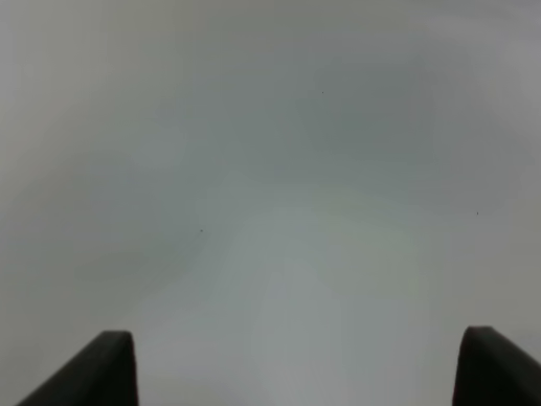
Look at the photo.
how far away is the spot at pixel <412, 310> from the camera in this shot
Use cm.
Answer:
Approximately 39.3 cm
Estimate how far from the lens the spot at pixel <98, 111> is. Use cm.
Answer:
Approximately 47.7 cm
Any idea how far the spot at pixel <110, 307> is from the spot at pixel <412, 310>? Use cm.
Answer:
Approximately 18.7 cm
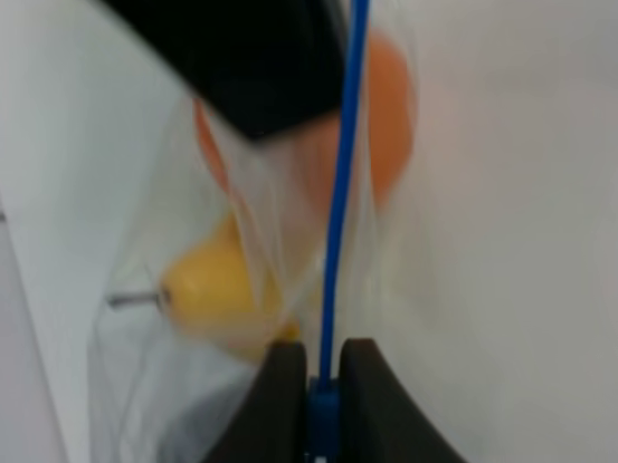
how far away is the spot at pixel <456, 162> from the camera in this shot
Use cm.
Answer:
Approximately 28.4 cm
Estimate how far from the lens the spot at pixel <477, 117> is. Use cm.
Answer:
Approximately 28.0 cm
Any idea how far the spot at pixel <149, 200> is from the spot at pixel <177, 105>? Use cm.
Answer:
Approximately 5.7 cm
